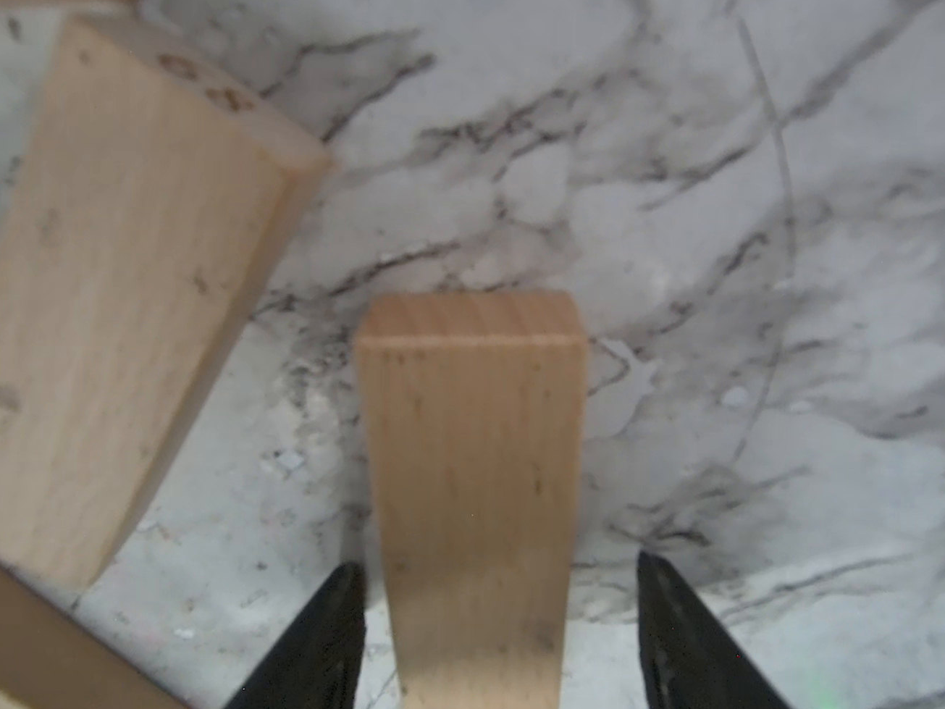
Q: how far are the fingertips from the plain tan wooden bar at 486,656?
Around 1.4 centimeters.
